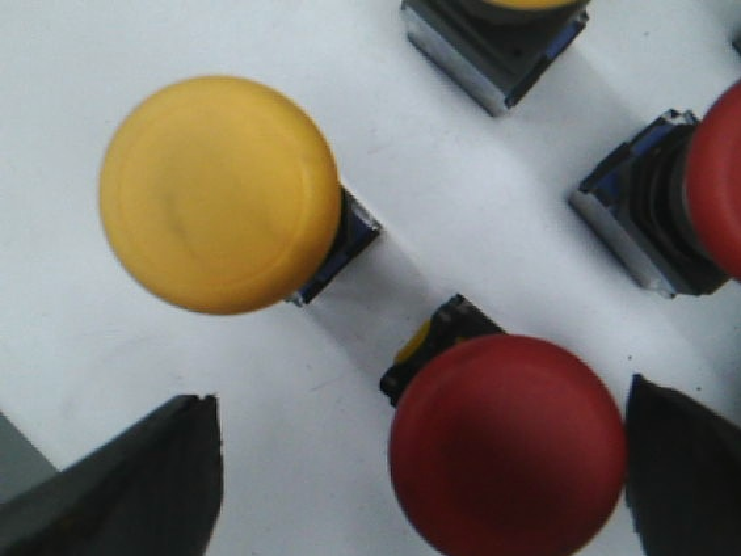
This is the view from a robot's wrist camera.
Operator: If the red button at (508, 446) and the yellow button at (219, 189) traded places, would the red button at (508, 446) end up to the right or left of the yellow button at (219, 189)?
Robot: left
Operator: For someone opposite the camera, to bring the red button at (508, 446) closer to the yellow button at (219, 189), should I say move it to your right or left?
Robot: right
